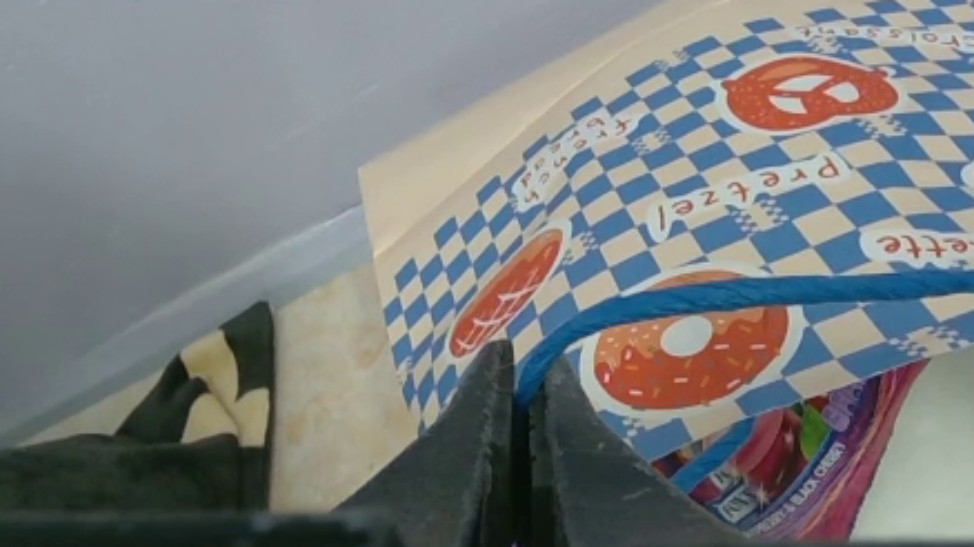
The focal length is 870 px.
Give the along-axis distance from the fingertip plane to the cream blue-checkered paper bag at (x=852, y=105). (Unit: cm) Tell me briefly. Looks like 13 centimeters.
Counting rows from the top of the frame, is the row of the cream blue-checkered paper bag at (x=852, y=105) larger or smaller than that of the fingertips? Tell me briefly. The row number is smaller for the cream blue-checkered paper bag at (x=852, y=105).
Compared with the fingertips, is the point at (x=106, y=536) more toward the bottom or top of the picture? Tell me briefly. The point at (x=106, y=536) is nearer the bottom of the picture than the fingertips.
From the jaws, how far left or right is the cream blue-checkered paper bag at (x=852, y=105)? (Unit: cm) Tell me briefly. It's 10 centimeters to the right.
